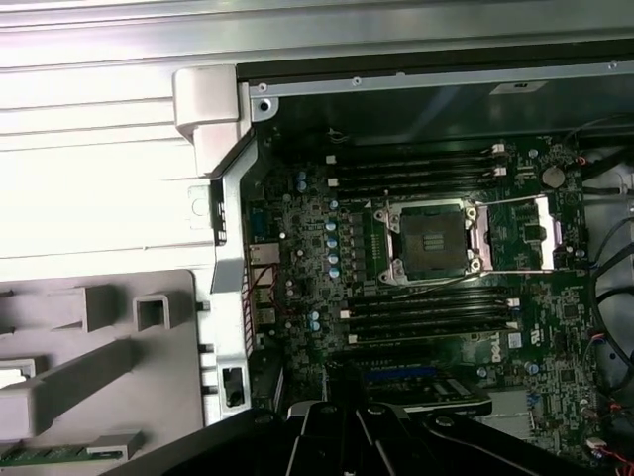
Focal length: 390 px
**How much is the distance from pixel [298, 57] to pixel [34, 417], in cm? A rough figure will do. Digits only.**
35

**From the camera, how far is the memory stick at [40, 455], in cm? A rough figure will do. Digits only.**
35

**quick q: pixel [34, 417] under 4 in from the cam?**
No

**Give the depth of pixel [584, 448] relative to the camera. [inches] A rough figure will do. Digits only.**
14

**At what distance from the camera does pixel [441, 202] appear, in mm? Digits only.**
355

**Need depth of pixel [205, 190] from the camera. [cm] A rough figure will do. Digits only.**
22

